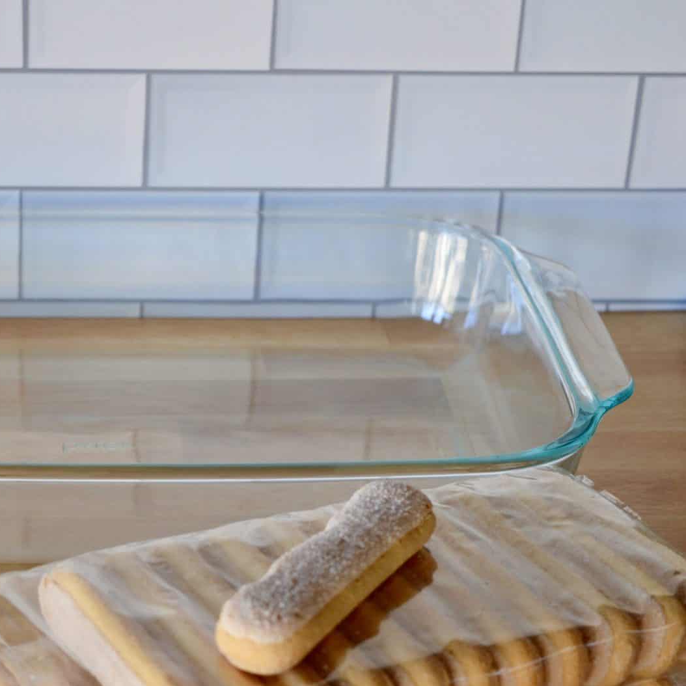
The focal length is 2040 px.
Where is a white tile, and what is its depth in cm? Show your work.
Position in the image: (268, 129)
Edges: (150, 132), (385, 129)
Span in the image = √((385 − 150)² + (132 − 129)²) = 235 px
Real span ≈ 15.0 cm
Depth = focal length × real span ÷ span in the image = 2040 × 15.0 ÷ 235 = 130.2 cm
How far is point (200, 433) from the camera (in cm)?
120.8
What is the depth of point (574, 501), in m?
0.957
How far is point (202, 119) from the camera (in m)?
1.296
